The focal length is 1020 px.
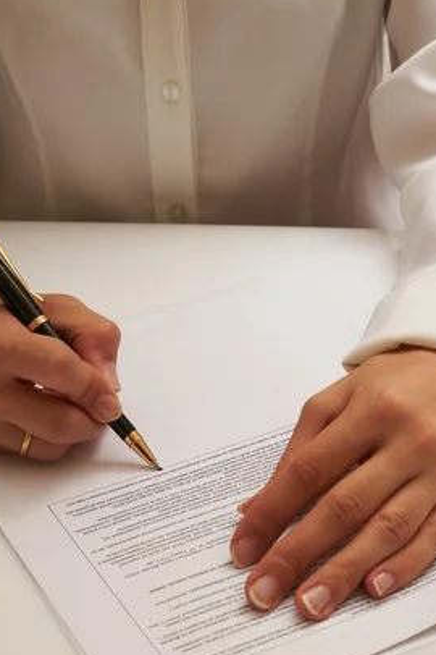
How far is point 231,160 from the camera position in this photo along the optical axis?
1014 mm

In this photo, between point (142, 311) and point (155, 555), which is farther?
point (142, 311)

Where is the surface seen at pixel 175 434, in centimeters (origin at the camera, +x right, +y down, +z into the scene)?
(-3, 7, 65)

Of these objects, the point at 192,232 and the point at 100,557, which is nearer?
the point at 100,557

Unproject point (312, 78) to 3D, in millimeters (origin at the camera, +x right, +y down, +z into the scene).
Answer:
(89, -235, 982)

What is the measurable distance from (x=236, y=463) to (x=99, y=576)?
0.40 feet

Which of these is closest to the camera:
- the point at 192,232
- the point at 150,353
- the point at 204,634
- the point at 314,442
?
the point at 204,634

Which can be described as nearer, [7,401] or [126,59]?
[7,401]

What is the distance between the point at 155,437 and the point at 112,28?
44cm

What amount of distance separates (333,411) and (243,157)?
0.46 metres

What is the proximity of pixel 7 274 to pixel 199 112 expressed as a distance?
38 cm

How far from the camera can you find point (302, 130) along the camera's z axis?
3.35 feet

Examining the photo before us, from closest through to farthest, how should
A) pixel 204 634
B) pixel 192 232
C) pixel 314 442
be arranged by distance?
pixel 204 634
pixel 314 442
pixel 192 232

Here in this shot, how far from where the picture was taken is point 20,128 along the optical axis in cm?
102

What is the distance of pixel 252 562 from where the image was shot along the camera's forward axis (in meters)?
0.53

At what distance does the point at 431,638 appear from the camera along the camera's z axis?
49 centimetres

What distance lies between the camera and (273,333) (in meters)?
0.75

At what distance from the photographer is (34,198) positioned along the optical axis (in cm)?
107

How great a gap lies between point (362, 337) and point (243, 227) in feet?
0.92

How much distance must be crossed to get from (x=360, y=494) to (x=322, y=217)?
0.59 metres

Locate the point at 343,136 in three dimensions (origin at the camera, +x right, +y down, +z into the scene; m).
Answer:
(0.13, -0.19, 1.05)

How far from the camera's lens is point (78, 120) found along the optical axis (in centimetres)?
99

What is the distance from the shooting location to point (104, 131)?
0.99 metres
